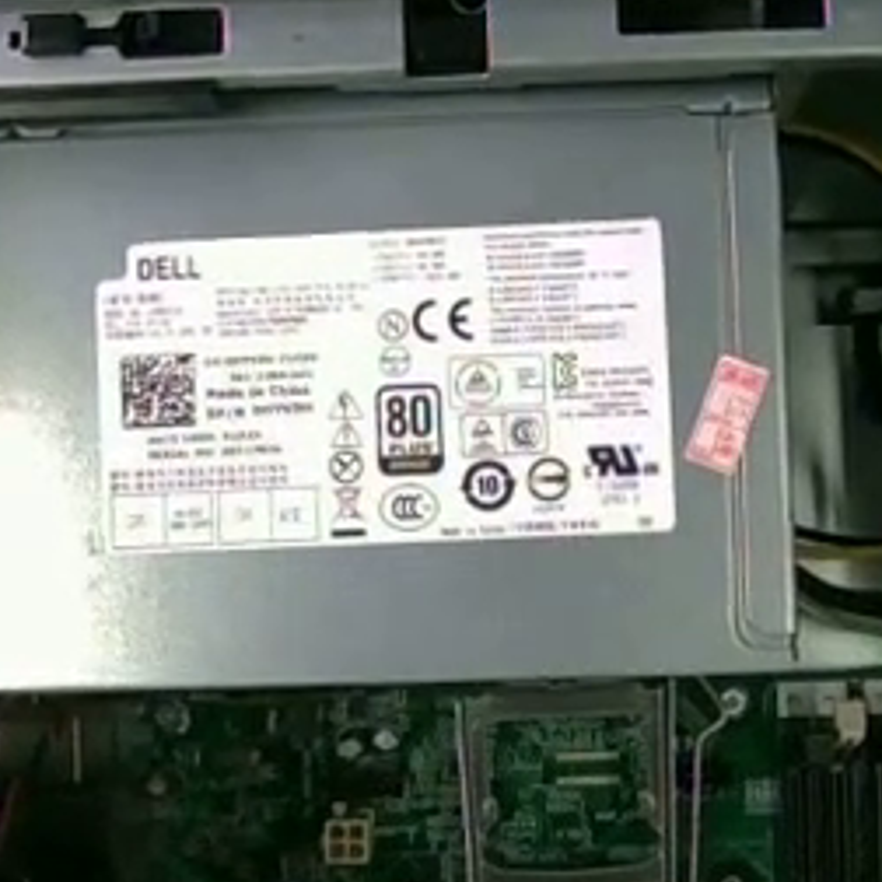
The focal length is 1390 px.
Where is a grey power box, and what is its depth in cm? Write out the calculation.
Pixel: (327, 390)
Opposite edges: (291, 104), (312, 681)
Span in the image = sqrt((312 - 291)^2 + (681 - 104)^2) = 577 px
Actual span ≈ 7.9 cm
Depth = focal length * actual span / span in the image = 1390 * 7.9 / 577 = 19.0 cm
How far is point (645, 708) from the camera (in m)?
0.325
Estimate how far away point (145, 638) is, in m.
0.188
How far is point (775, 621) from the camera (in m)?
0.187
